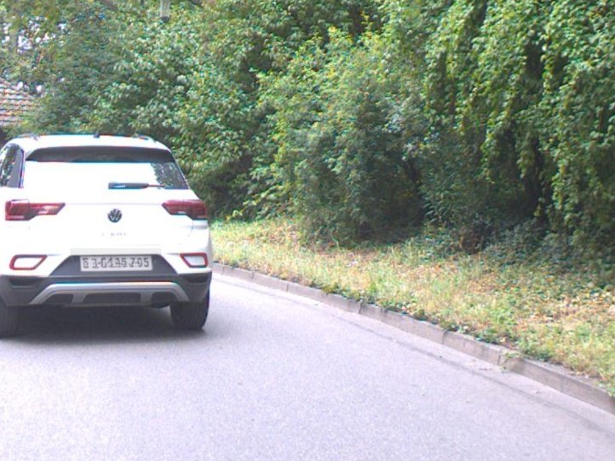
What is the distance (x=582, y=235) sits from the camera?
11.8m

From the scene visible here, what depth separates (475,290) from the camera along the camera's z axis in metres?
12.2

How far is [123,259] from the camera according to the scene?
1007 centimetres

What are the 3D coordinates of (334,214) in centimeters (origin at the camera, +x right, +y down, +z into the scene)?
(33, -18, 1659)

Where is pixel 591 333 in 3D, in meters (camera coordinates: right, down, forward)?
(1.94, 0.66, 9.36)

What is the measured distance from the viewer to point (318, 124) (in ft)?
62.8

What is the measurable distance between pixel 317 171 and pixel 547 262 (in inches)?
186

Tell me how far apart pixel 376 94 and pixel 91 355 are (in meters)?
6.23

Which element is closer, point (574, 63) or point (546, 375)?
point (546, 375)

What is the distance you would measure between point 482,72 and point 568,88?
81 centimetres

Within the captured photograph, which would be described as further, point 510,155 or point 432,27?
point 510,155

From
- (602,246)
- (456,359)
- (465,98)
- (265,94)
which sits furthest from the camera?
(265,94)

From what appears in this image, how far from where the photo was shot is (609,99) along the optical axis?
1048 centimetres

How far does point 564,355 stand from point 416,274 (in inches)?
183

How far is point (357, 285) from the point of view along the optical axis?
1340 cm

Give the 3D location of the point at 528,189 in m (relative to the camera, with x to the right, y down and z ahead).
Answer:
(2.32, -0.41, 14.30)

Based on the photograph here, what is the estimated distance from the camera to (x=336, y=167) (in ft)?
53.6

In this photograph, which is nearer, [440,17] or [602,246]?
[602,246]

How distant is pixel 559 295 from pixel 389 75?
3.43 metres

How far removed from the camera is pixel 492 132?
478 inches

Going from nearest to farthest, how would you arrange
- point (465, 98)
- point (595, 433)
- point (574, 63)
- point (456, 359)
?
point (595, 433)
point (456, 359)
point (574, 63)
point (465, 98)

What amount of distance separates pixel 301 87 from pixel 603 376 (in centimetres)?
1132

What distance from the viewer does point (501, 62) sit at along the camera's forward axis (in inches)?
461
